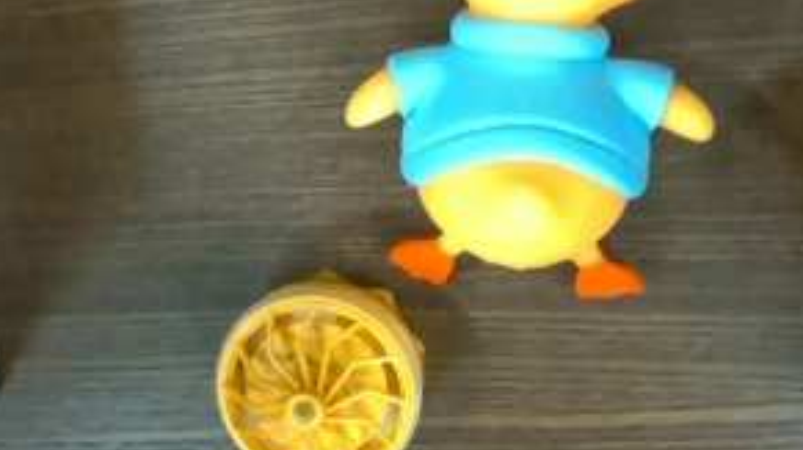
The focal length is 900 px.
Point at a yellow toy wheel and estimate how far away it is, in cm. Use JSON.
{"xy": [321, 351], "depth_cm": 21.9}
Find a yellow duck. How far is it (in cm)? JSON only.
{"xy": [536, 114], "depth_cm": 18.1}
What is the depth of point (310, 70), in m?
0.231
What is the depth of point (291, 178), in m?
0.236
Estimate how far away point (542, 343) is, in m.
0.234
